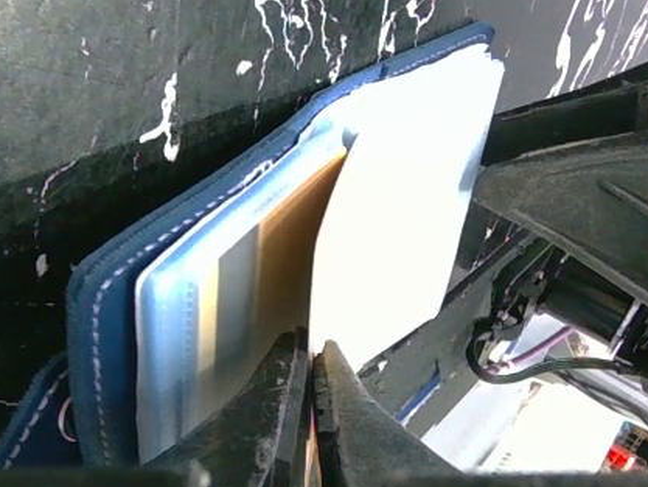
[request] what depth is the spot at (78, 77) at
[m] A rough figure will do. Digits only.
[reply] 0.10
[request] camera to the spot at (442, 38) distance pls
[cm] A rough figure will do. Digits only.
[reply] 18
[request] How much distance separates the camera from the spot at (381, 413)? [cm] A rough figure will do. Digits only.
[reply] 10
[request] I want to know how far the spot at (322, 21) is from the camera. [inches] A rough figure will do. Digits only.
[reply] 5
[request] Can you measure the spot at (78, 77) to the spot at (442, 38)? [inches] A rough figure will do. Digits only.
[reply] 4
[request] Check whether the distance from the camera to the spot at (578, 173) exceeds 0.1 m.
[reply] Yes.
